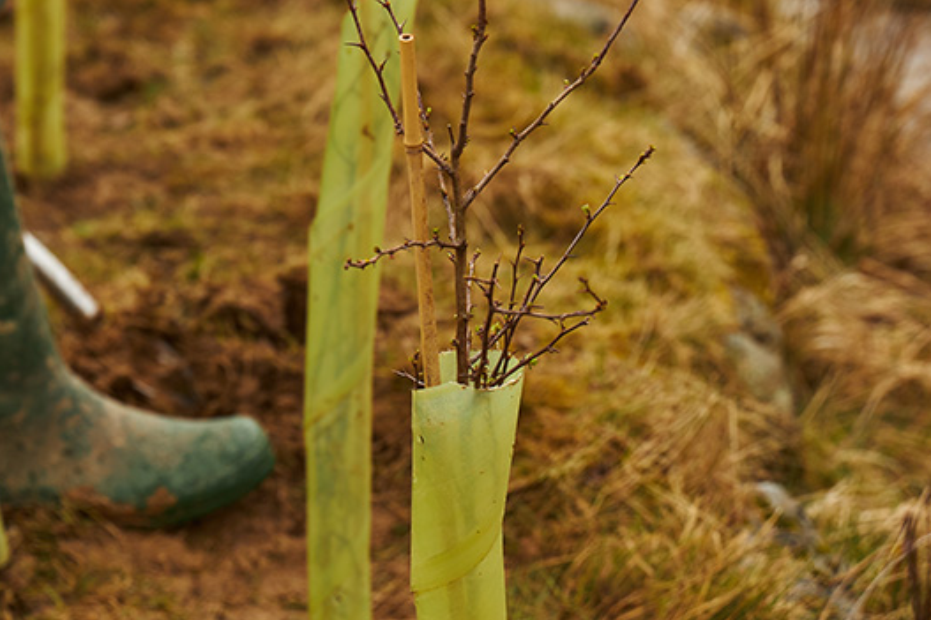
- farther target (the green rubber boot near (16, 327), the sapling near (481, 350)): green rubber boot
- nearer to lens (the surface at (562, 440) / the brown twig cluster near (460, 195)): brown twig cluster near (460, 195)
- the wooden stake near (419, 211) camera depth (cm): 106.9
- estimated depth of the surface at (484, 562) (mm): 1110
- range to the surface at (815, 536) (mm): 1868
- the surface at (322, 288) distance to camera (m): 1.353
